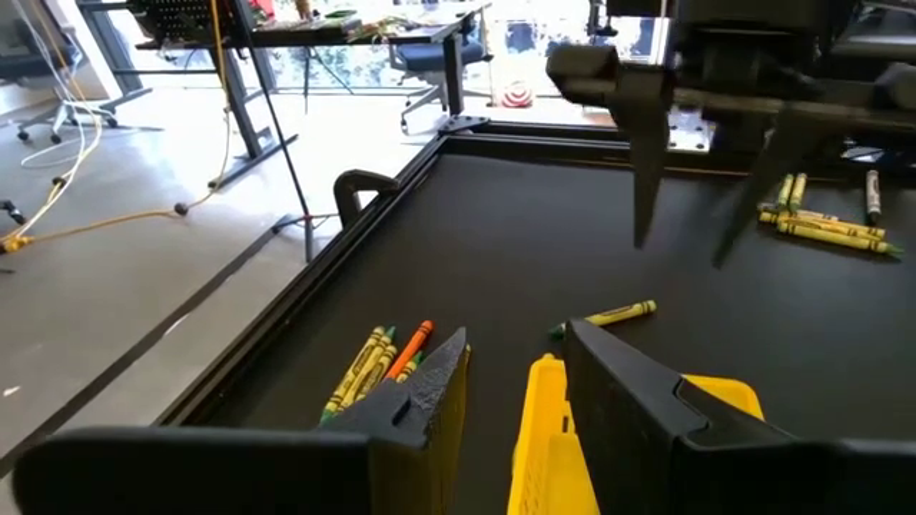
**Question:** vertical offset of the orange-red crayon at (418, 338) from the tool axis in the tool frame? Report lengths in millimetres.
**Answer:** down: 120

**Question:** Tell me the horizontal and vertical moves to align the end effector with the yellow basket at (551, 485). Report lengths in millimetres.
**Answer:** right: 40, then down: 151

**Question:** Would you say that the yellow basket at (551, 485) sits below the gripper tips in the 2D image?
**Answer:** yes

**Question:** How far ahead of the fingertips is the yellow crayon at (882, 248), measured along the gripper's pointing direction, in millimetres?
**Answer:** 275

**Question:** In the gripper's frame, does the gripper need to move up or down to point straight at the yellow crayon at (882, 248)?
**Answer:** down

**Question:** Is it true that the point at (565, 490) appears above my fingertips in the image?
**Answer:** no

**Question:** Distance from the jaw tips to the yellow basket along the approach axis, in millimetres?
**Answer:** 104

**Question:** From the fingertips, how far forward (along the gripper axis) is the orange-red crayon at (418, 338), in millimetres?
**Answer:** 216

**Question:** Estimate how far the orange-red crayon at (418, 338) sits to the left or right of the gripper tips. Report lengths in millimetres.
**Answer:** left: 44

